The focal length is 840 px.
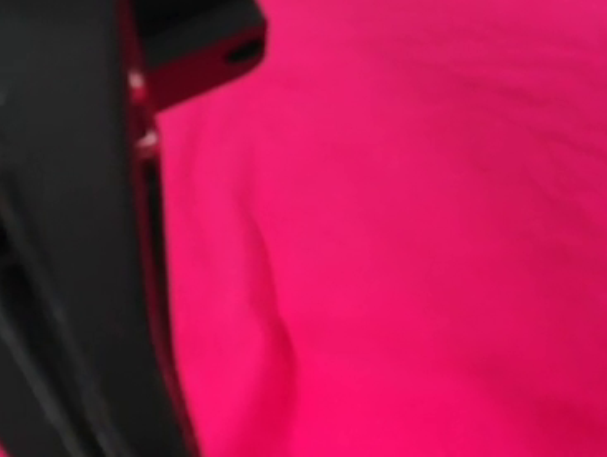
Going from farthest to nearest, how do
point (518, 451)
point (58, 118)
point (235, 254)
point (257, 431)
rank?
point (235, 254) → point (257, 431) → point (518, 451) → point (58, 118)

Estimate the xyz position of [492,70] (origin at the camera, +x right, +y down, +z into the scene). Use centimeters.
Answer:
(8.2, -6.9, 35.8)

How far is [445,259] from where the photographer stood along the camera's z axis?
0.962 ft

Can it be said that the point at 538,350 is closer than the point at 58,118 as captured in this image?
No

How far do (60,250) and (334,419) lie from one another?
0.616 ft

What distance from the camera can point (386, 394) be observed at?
0.26m

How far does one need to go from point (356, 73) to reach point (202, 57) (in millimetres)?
255

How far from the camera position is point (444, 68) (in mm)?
368

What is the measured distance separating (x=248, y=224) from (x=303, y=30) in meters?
0.14

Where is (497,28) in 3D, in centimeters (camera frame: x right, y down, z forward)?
(8.9, -9.2, 37.7)

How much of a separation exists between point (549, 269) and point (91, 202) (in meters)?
0.22

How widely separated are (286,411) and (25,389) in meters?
0.19

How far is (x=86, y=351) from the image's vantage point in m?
0.09

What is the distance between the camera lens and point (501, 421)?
242 mm

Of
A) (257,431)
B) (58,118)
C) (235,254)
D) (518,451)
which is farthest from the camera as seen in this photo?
(235,254)

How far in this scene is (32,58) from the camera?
0.09m

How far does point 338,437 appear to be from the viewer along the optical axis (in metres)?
0.26

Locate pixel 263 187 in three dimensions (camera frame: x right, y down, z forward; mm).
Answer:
(-17, -17, 351)

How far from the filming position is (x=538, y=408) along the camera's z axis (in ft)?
0.79

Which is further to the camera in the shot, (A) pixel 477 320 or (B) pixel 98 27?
(A) pixel 477 320

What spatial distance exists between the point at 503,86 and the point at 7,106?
0.956 ft

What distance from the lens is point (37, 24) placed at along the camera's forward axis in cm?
8.5

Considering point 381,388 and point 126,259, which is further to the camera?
point 381,388
